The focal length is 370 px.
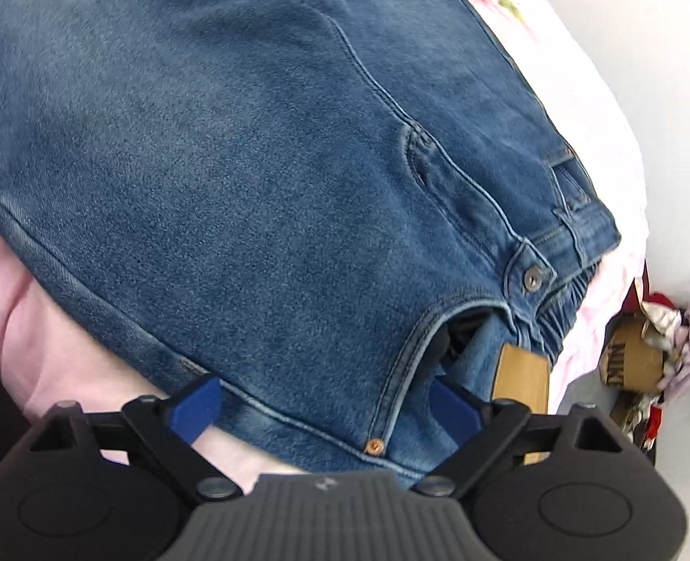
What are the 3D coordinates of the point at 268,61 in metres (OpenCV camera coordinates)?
(-0.050, -0.149, 0.216)

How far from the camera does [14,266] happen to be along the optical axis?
131 mm

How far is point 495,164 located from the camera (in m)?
0.269

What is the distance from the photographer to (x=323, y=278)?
0.192m

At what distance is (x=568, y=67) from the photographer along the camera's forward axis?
47.5 cm

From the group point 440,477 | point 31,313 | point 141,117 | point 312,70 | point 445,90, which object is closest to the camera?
point 440,477

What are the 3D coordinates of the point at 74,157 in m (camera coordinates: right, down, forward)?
(-0.144, -0.068, 0.153)

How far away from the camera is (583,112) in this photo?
0.443m

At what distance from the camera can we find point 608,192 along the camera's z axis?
40.2 cm

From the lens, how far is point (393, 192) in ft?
0.759

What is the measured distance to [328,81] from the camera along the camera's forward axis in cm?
23.2

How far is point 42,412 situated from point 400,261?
0.667ft

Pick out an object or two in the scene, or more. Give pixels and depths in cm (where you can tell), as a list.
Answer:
- white wall (655,56)
- tan label (523,377): 20.3 cm

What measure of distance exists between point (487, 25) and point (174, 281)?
459 millimetres

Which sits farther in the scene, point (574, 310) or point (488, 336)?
point (574, 310)

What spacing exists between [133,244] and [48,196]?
0.188 feet

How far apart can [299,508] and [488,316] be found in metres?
0.181

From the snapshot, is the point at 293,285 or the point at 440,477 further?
the point at 293,285
